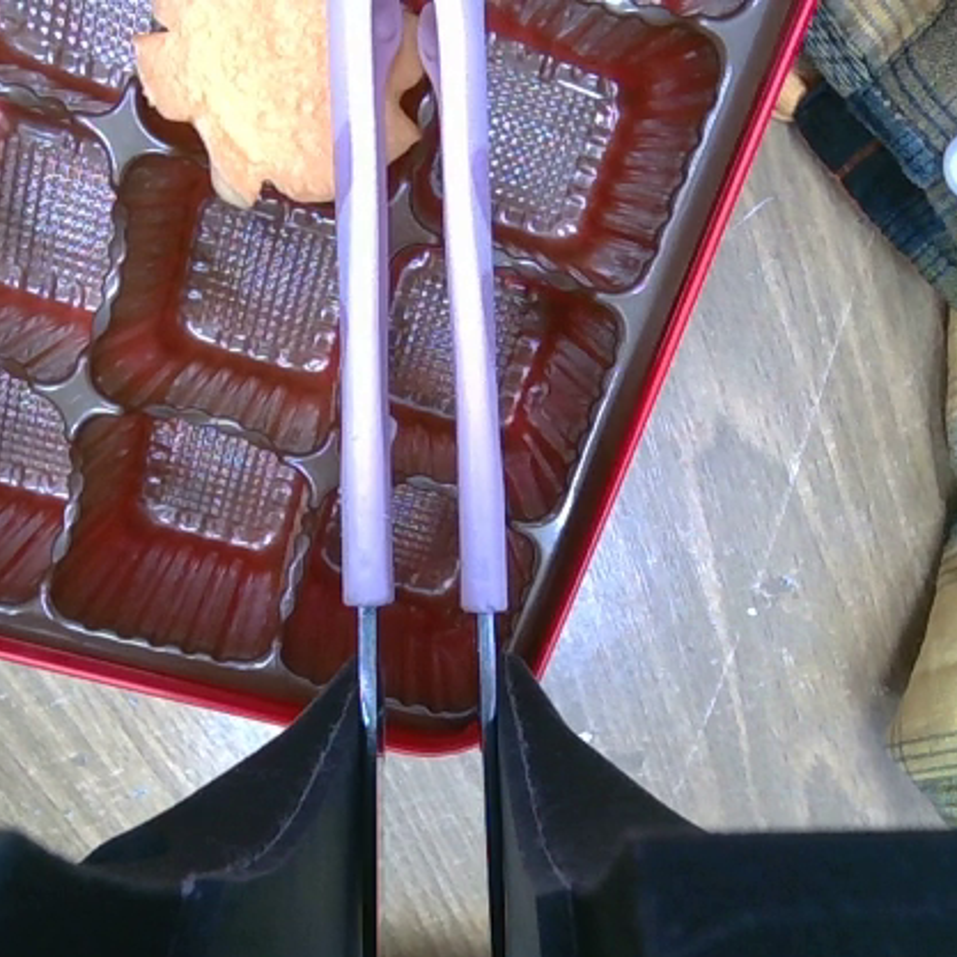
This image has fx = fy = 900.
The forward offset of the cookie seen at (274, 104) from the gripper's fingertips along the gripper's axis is 56mm.
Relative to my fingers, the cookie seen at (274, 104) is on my left.
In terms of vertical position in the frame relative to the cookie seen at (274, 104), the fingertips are further down.
